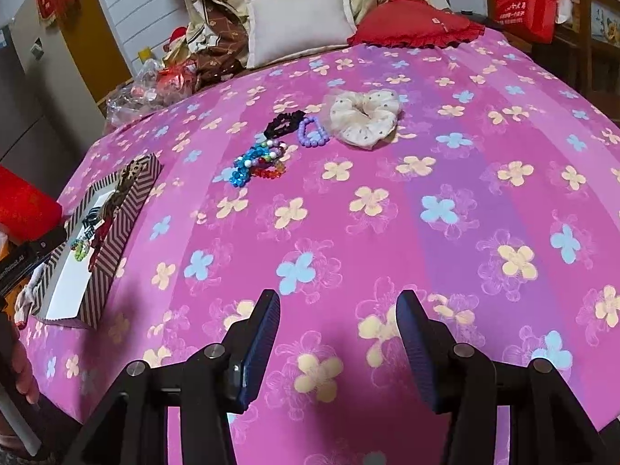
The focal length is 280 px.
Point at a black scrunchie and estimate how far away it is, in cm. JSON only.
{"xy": [284, 123], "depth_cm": 42.1}
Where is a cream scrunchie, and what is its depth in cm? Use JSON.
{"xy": [365, 118], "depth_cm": 34.1}
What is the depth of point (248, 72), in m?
0.866
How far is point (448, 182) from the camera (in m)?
0.273
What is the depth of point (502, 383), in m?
0.060
